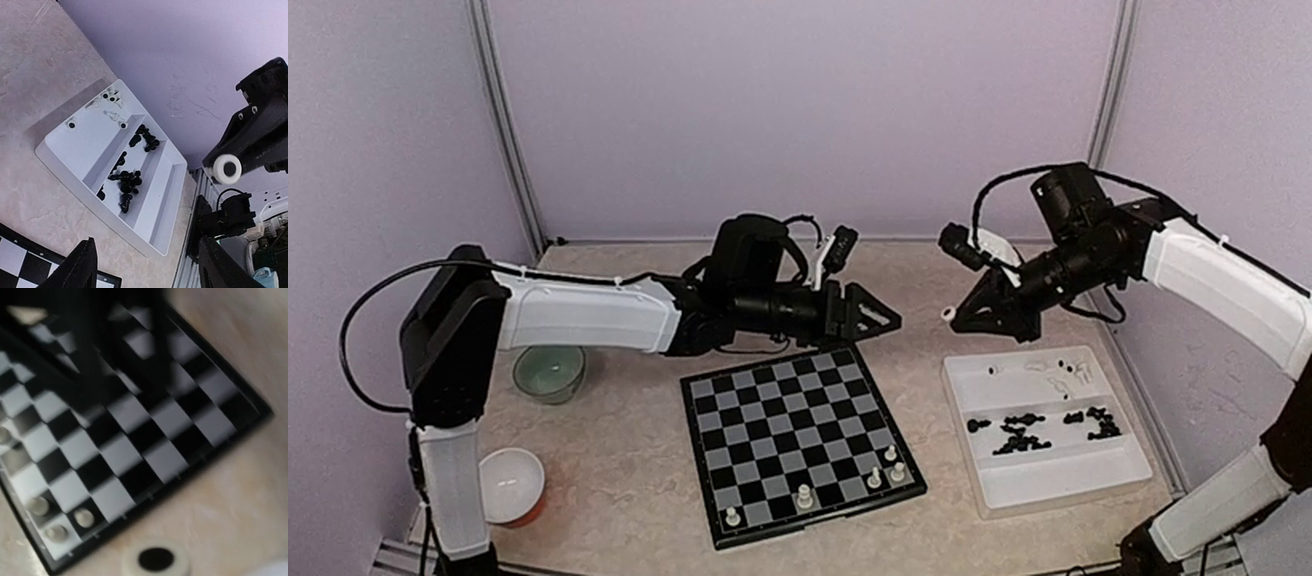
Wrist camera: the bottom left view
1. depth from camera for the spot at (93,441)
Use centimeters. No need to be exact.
31 centimeters
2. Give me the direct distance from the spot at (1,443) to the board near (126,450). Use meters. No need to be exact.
0.14 meters
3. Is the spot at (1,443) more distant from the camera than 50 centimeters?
no
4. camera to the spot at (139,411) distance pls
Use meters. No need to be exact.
0.32 meters
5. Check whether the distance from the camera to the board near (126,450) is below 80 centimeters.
yes
